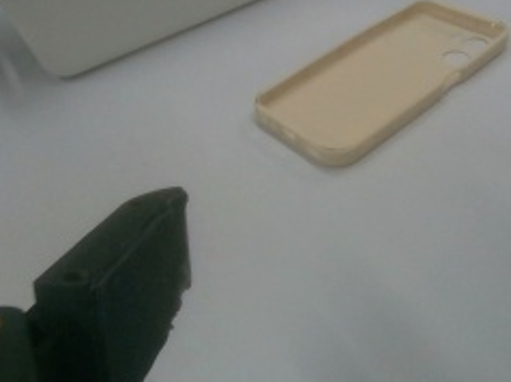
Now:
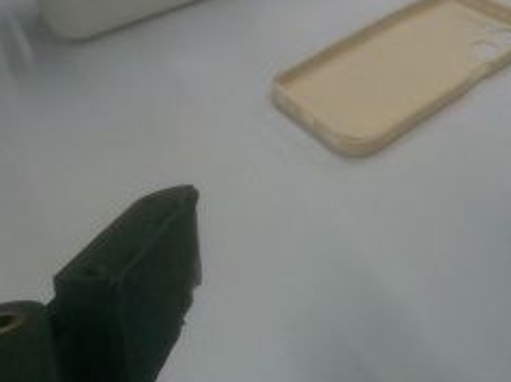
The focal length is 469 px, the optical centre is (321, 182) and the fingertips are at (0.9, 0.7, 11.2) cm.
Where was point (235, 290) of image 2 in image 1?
[226, 296]
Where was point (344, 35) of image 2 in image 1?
[321, 54]
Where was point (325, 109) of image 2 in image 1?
[306, 125]
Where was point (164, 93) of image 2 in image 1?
[150, 119]
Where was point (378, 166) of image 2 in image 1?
[361, 174]
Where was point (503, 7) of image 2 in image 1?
[471, 17]
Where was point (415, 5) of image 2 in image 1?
[387, 21]
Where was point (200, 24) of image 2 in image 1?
[184, 54]
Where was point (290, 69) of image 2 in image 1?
[270, 90]
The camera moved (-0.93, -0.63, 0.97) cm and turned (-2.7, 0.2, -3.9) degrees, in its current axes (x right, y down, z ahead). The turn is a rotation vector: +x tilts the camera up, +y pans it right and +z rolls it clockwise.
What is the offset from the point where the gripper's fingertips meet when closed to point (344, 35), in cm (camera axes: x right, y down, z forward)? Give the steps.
In image 1: (321, 54)
Lens distortion: small
With the camera's turn undone = (321, 54) rotated by (2.7, -0.2, 3.9) degrees = (329, 30)
Shift in x = 329 − 344 = -15 px
Pixels from centre = 329 − 321 = 8 px
Depth = (focal length × move right − pixels from centre × move ahead) / shift = (469 × (-0.93) − 8 × 0.97) / (-15) = (-436.17 − 7.76) / (-15) = -443.93 / (-15) = 29.6 cm
Right of the camera = (x − centre x) × depth / focal length = (344 − 321) × 29.6 / 469 = 1.5 cm
Down from the camera = (y − centre y) × depth / focal length = (35 − 182) × 29.6 / 469 = -9.3 cm
From the fingertips = (right, down, depth) − fingertips = (1.5, -9.3, 29.6) − (0.9, 0.7, 11.2) = (0.6, -10.0, 18.4) cm
Between the fingers? no
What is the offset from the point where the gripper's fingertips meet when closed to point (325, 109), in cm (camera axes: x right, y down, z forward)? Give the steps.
In image 1: (306, 125)
Lens distortion: small
With the camera's turn undone = (306, 125) rotated by (2.7, -0.2, 3.9) degrees = (309, 101)
Shift in x = 309 − 325 = -16 px
Pixels from centre = 309 − 321 = -12 px
Depth = (focal length × move right − pixels from centre × move ahead) / shift = (469 × (-0.93) − (-12) × 0.97) / (-16) = (-436.17 − (-11.64)) / (-16) = -424.53 / (-16) = 26.5 cm
Right of the camera = (x − centre x) × depth / focal length = (325 − 321) × 26.5 / 469 = 0.2 cm
Down from the camera = (y − centre y) × depth / focal length = (109 − 182) × 26.5 / 469 = -4.1 cm
From the fingertips = (right, down, depth) − fingertips = (0.2, -4.1, 26.5) − (0.9, 0.7, 11.2) = (-0.7, -4.8, 15.3) cm
Between the fingers? no
